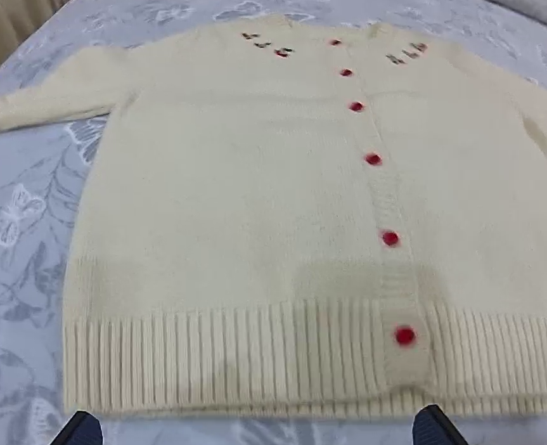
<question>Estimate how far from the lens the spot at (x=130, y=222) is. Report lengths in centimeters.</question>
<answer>Roughly 28.6cm.</answer>
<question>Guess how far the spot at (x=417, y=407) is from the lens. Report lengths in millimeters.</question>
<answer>Roughly 208mm.</answer>
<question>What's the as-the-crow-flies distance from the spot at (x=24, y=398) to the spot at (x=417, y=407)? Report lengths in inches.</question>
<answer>Roughly 10.3in.</answer>
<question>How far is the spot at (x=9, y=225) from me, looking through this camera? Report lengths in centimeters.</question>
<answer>Roughly 30.2cm.</answer>
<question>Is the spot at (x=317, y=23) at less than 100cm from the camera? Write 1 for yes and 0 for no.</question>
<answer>1</answer>
